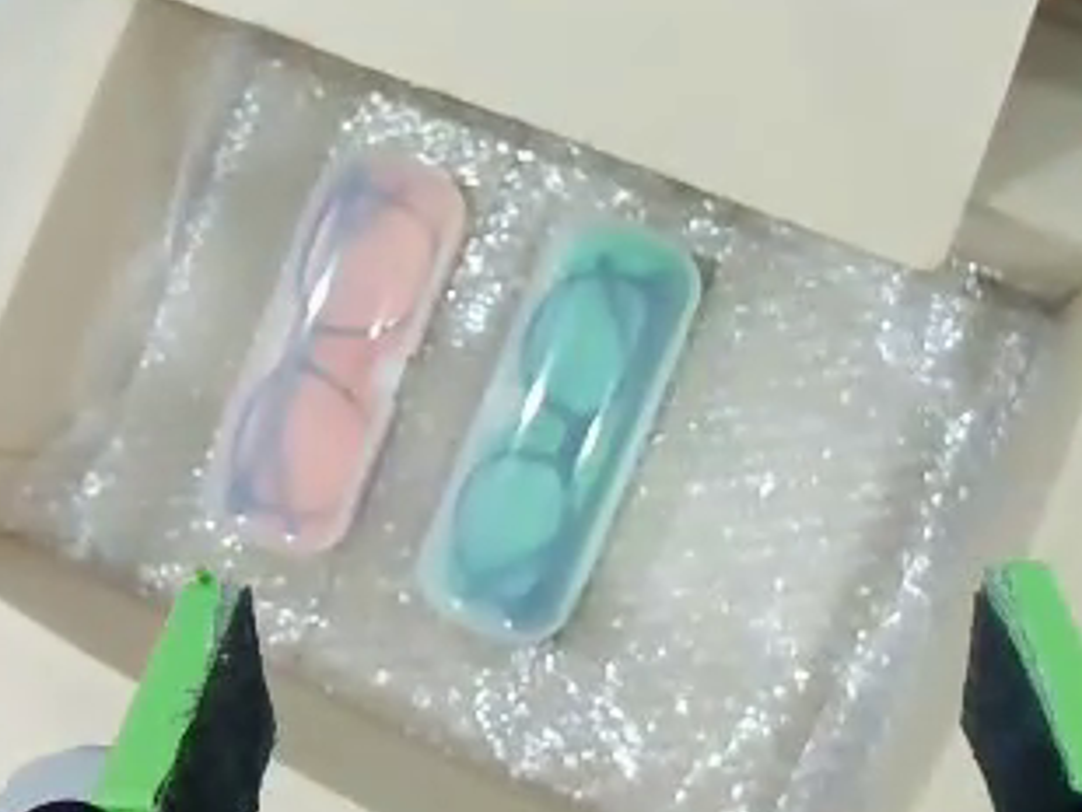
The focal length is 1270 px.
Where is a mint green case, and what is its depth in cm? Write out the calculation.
Position in the image: (565, 425)
Endpoints: (478, 631), (643, 226)
Span in the image = √((643 - 478)² + (631 - 226)²) = 437 px
Actual span ≈ 16.5 cm
Distance from the camera = focal length · actual span / span in the image = 1270 · 16.5 / 437 = 48.0 cm
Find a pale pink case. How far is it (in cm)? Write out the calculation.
Position in the image: (344, 351)
Endpoints: (263, 541), (409, 155)
Span in the image = √((409 - 263)² + (541 - 155)²) = 413 px
Actual span ≈ 16.9 cm
Distance from the camera = focal length · actual span / span in the image = 1270 · 16.9 / 413 = 52.0 cm
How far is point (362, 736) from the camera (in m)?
0.45
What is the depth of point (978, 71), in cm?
38.7
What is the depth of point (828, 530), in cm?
45.9
